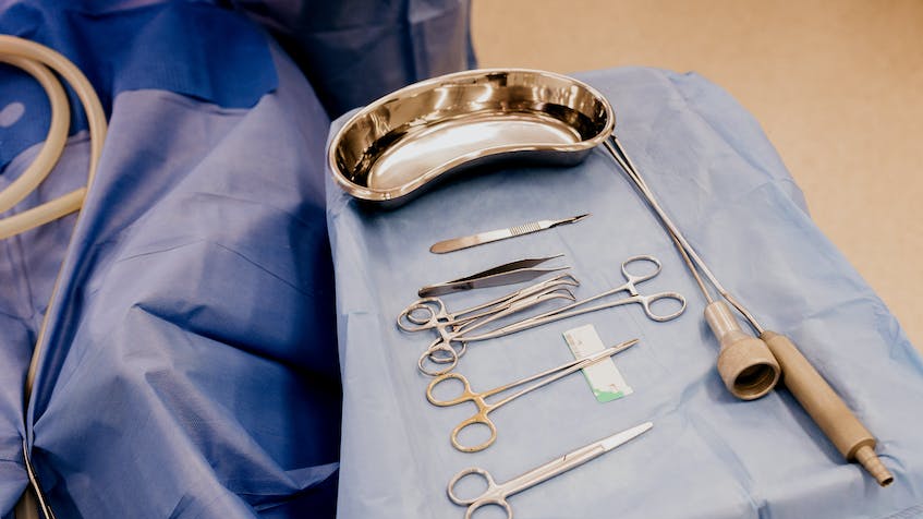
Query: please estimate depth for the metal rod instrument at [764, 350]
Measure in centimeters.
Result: 70.2 cm.
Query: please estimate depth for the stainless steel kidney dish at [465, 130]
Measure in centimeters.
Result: 97.0 cm.
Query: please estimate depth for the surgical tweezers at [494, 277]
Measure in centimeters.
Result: 81.4 cm.
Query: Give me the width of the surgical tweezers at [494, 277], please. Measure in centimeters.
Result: 1.5 cm.
